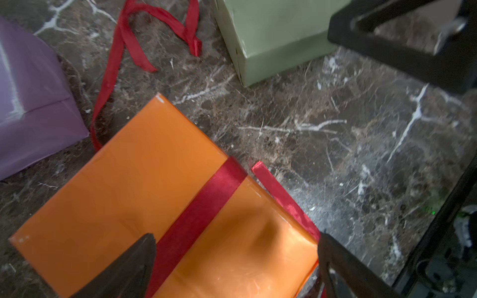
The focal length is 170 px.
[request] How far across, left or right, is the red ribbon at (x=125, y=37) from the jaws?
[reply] Maybe 17.3 cm left.
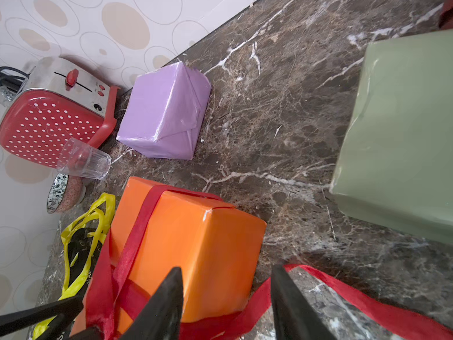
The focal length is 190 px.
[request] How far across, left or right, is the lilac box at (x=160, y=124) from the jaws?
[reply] Maybe 9.8 cm left.
